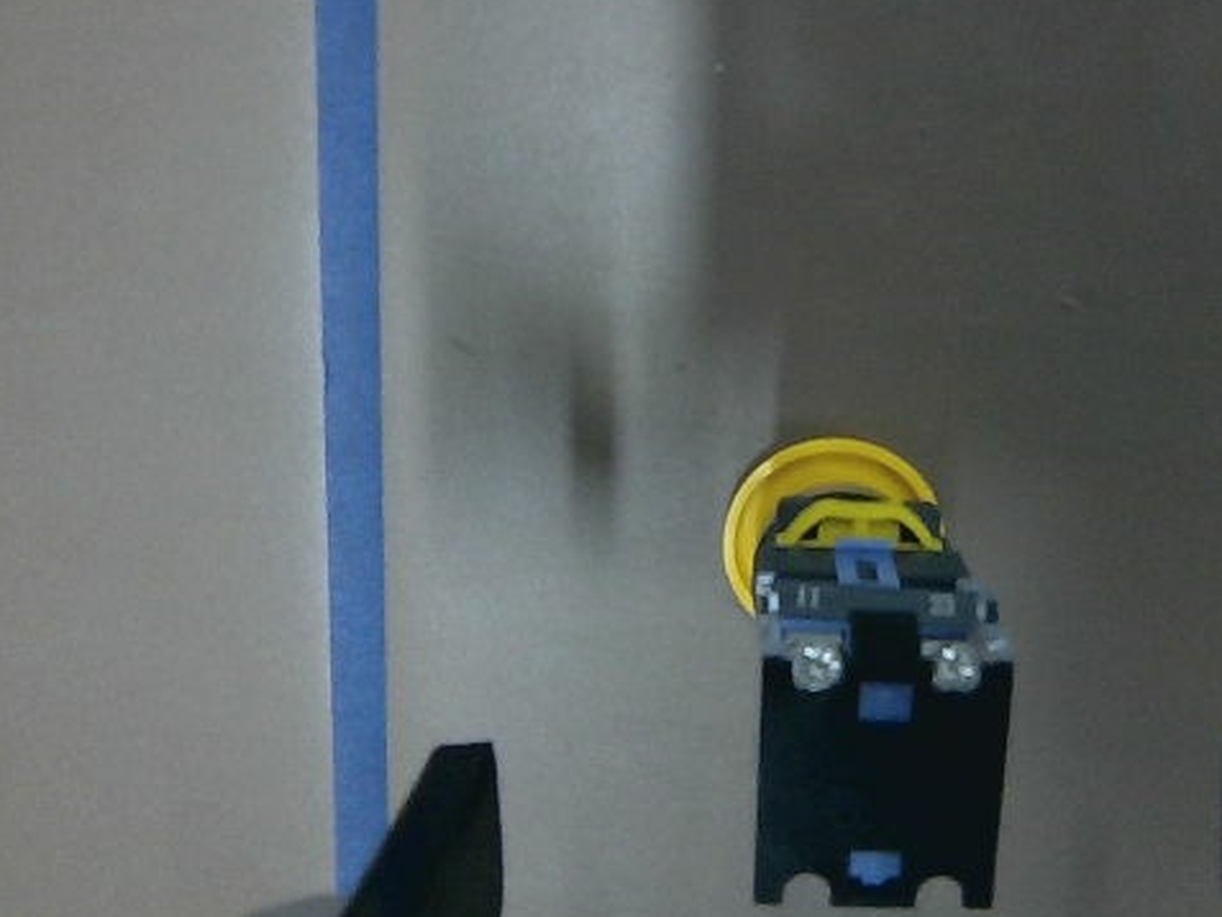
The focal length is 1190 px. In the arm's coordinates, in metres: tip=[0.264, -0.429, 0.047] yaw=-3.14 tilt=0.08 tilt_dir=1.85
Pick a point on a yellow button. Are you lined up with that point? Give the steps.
Yellow button: at (833, 518)
Spot straight below the gripper: (852, 763)
Gap right in the picture ≈ 0.000 m
Gap up in the picture ≈ 0.024 m
Picture right, in the arm's axes = (cos(yaw), sin(yaw)) = (cos(-3.14), sin(-3.14)) = (-1.000, -0.002)
Picture up, in the arm's axes = (-sin(yaw), cos(yaw)) = (0.002, -1.000)
Move = gap right * picture right + gap up * picture up = 0.000 * (-1.000, -0.002) + 0.024 * (0.002, -1.000) = (0.000, -0.024) m
Target = tip + move = (0.264, -0.429) + (0.000, -0.024) = (0.264, -0.453) m
Distance to move = sqrt(0.000^2 + (-0.024)^2) = 0.024 m
Lined up (within 0.02 m)? 0.024 >= 0.02, so no
